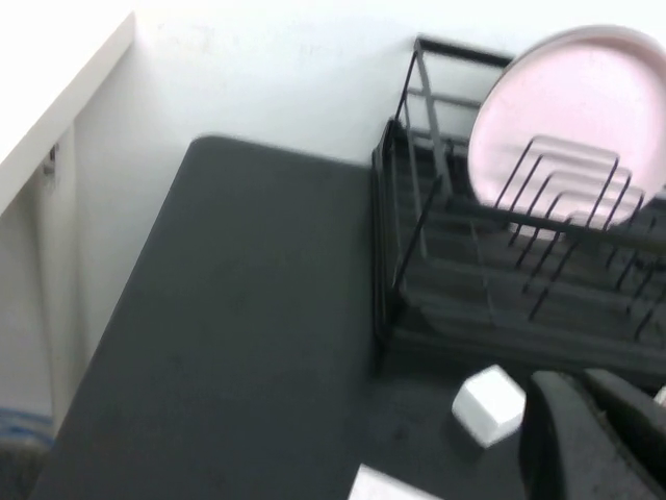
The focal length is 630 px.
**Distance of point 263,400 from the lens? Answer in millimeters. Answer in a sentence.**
Relative to the camera, point 263,400 sits at a depth of 423 mm.

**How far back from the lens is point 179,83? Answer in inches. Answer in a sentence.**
Seen from the camera, point 179,83 lies at a depth of 27.3 in.

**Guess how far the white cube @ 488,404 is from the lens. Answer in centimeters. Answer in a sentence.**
The white cube @ 488,404 has a depth from the camera of 42.3 cm.

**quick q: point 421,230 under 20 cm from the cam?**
No

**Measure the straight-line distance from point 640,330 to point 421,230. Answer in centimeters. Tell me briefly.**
Straight-line distance, point 640,330 to point 421,230: 21.3 cm.

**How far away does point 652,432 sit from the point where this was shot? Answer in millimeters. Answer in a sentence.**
The distance between the lens and point 652,432 is 88 mm.

